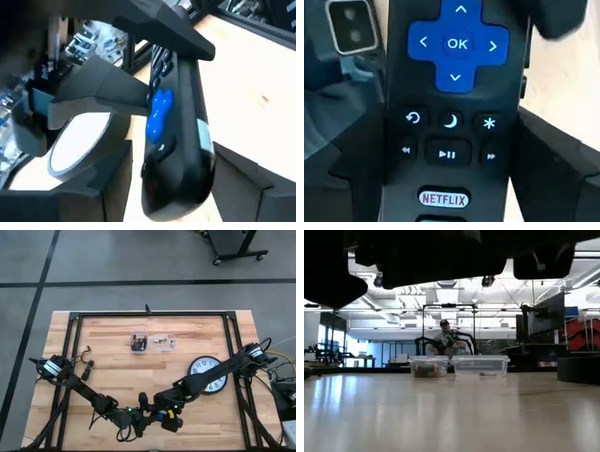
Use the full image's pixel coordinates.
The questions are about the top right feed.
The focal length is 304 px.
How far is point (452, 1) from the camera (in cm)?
8.9
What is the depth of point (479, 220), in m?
0.098
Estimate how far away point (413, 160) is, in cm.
9.4
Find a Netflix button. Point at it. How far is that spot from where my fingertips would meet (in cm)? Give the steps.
Where the fingertips would meet: at (454, 121), depth ≈ 10.9 cm
Netflix button: at (443, 200), depth ≈ 9.7 cm
Ahead = object depth − fingertip depth = 9.7 − 10.9 = -1.2 cm
Right of the fingertips ≈ -0.5 cm
Down from the fingertips ≈ 2.3 cm
Total distance = √(ahead² + right² + down²) = √((-1.2)² + (-0.5)² + 2.3²) = 2.6 cm
